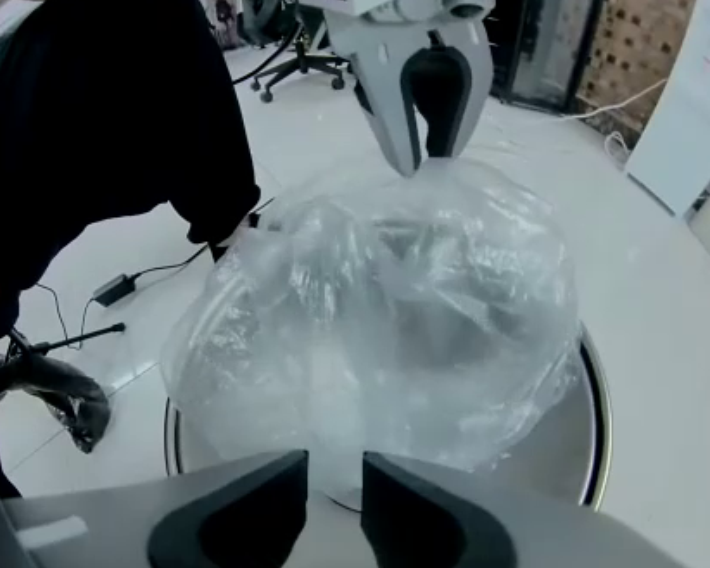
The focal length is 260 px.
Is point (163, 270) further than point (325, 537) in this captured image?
Yes

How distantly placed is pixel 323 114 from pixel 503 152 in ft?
2.369

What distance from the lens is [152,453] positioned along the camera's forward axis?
0.333 m

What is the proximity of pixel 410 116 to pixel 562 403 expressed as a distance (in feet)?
1.563

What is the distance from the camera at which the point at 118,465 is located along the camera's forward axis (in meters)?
0.313

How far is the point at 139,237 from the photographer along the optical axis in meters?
0.686

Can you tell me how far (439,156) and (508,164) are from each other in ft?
2.441

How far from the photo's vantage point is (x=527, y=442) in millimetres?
321

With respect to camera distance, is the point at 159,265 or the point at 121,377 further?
the point at 159,265

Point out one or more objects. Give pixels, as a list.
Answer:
- trash bag (372, 297)
- wastebasket (588, 413)

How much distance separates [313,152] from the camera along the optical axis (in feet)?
2.753

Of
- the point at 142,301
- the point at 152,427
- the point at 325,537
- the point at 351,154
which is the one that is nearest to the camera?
the point at 325,537

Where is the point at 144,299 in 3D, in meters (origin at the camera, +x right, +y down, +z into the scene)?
(-0.525, 0.022, 0.540)

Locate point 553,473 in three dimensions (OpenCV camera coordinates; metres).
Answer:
(0.319, 0.281, 0.287)

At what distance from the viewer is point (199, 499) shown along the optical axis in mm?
50

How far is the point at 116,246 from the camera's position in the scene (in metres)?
0.681

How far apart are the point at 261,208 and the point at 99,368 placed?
581 mm

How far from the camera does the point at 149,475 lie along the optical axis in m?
0.309
